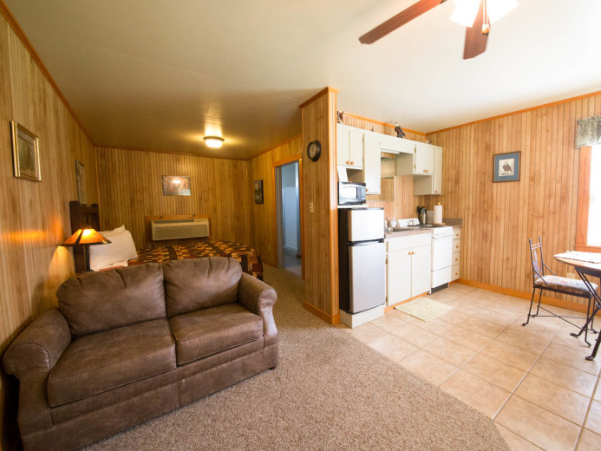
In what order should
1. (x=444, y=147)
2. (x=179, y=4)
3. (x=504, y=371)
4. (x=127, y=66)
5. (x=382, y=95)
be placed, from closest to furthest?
(x=179, y=4) → (x=504, y=371) → (x=127, y=66) → (x=382, y=95) → (x=444, y=147)

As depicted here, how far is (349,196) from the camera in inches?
115

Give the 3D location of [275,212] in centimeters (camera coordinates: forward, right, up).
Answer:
(540, -51, 29)

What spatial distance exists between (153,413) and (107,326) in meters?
0.71

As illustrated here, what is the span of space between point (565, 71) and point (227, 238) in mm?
6217

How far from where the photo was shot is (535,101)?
3.00 meters

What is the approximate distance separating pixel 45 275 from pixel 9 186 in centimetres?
82

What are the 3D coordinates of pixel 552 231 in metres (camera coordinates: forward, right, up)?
(3.09, 3.35, -0.07)

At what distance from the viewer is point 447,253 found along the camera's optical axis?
3.80m

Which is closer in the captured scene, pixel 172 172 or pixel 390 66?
pixel 390 66

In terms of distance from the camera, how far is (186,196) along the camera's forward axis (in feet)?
19.0

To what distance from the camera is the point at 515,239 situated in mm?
3439

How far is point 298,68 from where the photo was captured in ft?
7.62

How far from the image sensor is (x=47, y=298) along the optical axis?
211 cm

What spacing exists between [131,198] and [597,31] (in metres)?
6.72

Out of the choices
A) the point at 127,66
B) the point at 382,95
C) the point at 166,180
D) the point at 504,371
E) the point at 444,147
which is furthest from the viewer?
the point at 166,180

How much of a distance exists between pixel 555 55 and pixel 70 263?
509 cm

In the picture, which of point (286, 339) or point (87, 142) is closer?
point (286, 339)

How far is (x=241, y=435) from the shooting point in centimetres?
152

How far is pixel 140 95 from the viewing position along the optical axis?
9.46 ft

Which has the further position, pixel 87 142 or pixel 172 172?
pixel 172 172

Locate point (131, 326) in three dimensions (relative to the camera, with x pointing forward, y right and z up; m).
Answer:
(1.98, -1.27, -0.77)

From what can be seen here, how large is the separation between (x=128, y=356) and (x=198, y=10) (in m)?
2.21
